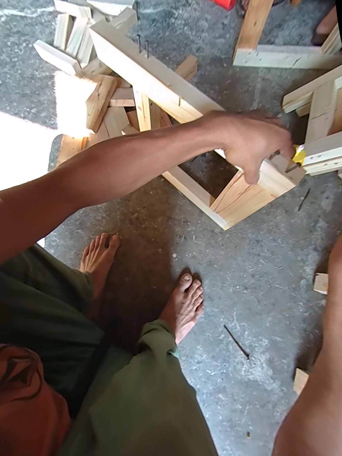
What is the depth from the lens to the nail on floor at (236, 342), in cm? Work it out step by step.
Opposite edges: (224, 324), (249, 359)
Actual span across the view ≈ 11.2 cm
Apparent span = sqrt((249 - 224)^2 + (359 - 324)^2) = 43 px
Focal length ≈ 180 px
Depth = focal length * actual span / apparent span = 180 * 11.2 / 43 = 46.9 cm
